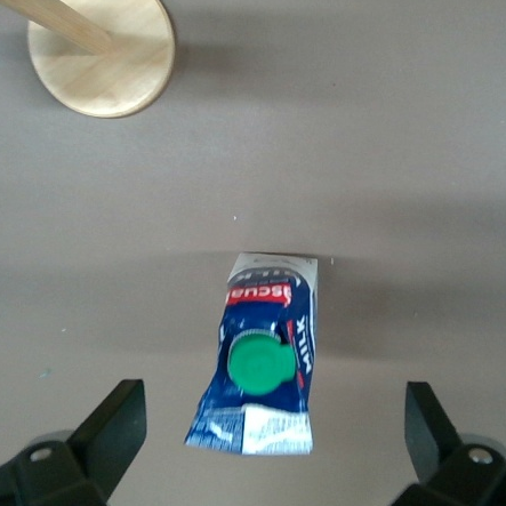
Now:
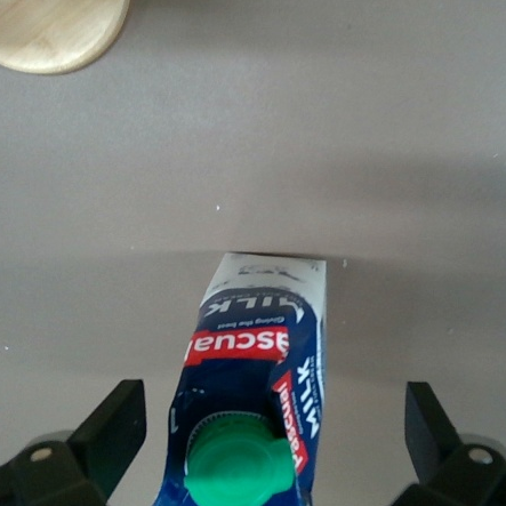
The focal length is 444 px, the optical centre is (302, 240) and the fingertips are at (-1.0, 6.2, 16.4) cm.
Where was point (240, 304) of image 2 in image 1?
[258, 275]
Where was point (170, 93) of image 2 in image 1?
[201, 131]
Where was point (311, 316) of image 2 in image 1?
[306, 288]
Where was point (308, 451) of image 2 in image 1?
[304, 381]
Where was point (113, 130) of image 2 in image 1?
[156, 159]
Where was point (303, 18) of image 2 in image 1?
[300, 78]
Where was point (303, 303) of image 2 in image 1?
[301, 277]
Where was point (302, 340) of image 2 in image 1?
[299, 299]
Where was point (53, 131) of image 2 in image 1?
[110, 160]
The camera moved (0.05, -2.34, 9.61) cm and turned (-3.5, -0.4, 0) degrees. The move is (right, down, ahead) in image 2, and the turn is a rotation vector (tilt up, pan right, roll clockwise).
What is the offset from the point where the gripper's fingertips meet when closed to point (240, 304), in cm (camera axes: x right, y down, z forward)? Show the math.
Match in image 1: (258, 275)
Lens distortion: small
Without the rotation = (258, 275) rotated by (3.5, 0.4, 0) degrees = (261, 248)
Disparity in y = 248 - 304 = -56 px
Pixels from centre = 248 - 240 = 8 px
Depth = (focal length * move down - pixels from centre * move ahead) / disparity = (444 * (-2.34) - 8 * 9.61) / (-56) = (-1038.96 - 76.88) / (-56) = -1115.84 / (-56) = 19.9 cm
Right of the camera = (x - centre x) * depth / focal length = (240 - 302) * 19.9 / 444 = -2.8 cm
Down from the camera = (y - centre y) * depth / focal length = (304 - 240) * 19.9 / 444 = 2.9 cm
Offset = (right, down, depth) - fingertips = (-2.8, 2.9, 19.9) - (-1.0, 6.2, 16.4) = (-1.8, -3.3, 3.5) cm
Between the fingers? no
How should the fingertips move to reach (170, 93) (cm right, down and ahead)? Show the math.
Match in image 1: (201, 131)
Lens distortion: small
Without the rotation = (201, 131) rotated by (3.5, 0.4, 0) degrees = (203, 102)
Disparity in x = 203 - 170 = 33 px
Pixels from centre = 203 - 302 = -99 px
Depth = (focal length * move right - pixels from centre * move ahead) / disparity = (444 * 0.05 - (-99) * 9.61) / 33 = (22.2 - (-951.39)) / 33 = 973.59 / 33 = 29.5 cm
Right of the camera = (x - centre x) * depth / focal length = (170 - 302) * 29.5 / 444 = -8.8 cm
Down from the camera = (y - centre y) * depth / focal length = (93 - 240) * 29.5 / 444 = -9.8 cm
Offset = (right, down, depth) - fingertips = (-8.8, -9.8, 29.5) - (-1.0, 6.2, 16.4) = (-7.8, -16.0, 13.1) cm
Between the fingers? no
